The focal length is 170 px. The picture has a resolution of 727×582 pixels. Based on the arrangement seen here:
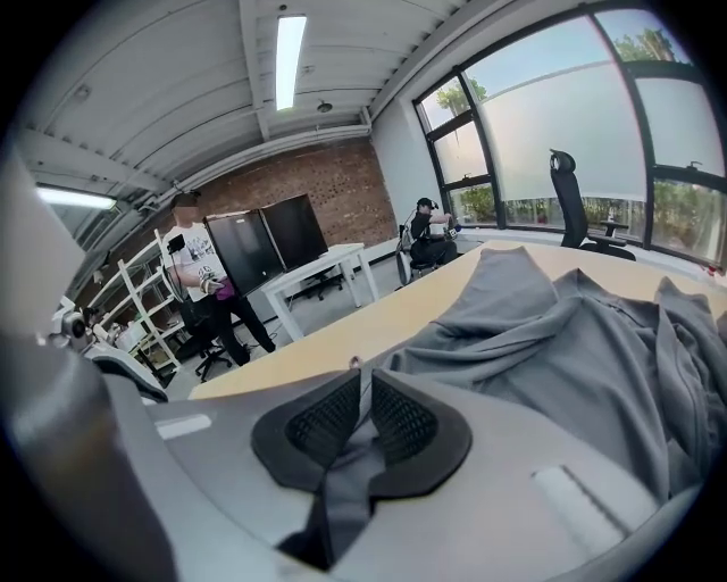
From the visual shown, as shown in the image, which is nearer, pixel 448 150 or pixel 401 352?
pixel 401 352

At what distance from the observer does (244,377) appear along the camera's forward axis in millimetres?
272

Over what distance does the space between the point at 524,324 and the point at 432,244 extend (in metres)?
1.88

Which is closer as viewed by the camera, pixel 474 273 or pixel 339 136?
pixel 474 273

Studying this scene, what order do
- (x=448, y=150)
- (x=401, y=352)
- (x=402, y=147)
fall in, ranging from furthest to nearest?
1. (x=402, y=147)
2. (x=448, y=150)
3. (x=401, y=352)

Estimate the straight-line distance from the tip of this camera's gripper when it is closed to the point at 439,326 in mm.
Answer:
155

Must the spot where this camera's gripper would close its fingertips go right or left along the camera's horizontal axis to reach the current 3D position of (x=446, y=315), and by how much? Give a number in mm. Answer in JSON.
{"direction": "right", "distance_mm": 134}

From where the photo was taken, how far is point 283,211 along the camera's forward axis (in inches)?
40.67

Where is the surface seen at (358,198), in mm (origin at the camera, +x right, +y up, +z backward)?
(-195, 1651, -2948)

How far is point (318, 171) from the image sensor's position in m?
2.55

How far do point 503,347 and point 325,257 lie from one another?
1215mm

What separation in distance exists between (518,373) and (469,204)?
266.5cm

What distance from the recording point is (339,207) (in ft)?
9.41

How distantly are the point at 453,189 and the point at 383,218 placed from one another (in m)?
1.45

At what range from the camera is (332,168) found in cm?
262.3

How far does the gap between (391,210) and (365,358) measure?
11.353 feet

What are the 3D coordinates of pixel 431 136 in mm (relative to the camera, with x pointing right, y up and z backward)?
(905, 2198, -1935)

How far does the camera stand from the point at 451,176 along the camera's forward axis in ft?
6.85

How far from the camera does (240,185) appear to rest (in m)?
2.15

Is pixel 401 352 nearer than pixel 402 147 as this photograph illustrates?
Yes

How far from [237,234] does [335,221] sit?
2.32m

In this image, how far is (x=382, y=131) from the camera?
2.35 m

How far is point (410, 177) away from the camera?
2.44 m

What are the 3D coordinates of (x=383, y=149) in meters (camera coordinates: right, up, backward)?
(0.258, 2.481, -2.579)

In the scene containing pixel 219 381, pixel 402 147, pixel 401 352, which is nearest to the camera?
pixel 401 352

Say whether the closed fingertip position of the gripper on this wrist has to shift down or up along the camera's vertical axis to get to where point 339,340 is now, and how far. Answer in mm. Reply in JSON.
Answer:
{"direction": "down", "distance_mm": 44}

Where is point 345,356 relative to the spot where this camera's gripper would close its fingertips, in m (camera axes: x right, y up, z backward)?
(-0.030, -0.057, -0.155)
